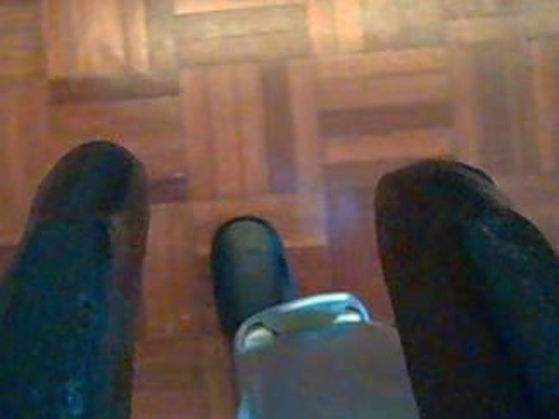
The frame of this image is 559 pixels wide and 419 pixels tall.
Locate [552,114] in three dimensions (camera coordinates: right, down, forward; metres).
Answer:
(0.253, -0.089, 0.675)

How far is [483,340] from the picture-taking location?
0.07 m

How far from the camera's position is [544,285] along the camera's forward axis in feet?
0.23

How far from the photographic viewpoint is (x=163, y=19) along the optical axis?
644mm

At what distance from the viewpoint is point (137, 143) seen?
0.65 m

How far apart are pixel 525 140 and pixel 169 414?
422 millimetres

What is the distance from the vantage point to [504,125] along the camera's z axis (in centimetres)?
67.3

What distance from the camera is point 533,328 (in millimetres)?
68

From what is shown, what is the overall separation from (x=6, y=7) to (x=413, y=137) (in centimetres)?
40.5

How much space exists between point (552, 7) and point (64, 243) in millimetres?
685

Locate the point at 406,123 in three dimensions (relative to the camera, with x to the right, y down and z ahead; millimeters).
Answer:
(117, -81, 667)

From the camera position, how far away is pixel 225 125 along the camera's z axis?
25.82 inches

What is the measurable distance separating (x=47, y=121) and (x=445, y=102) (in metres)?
0.38

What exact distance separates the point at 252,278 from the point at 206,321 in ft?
0.28

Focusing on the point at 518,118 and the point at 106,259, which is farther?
the point at 518,118

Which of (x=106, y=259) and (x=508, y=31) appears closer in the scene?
(x=106, y=259)

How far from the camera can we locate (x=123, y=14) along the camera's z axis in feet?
2.10

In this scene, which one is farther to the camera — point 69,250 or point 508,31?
point 508,31

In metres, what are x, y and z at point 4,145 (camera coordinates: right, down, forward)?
(-0.262, -0.060, 0.642)

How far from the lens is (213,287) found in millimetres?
669

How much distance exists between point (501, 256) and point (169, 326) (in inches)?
24.32
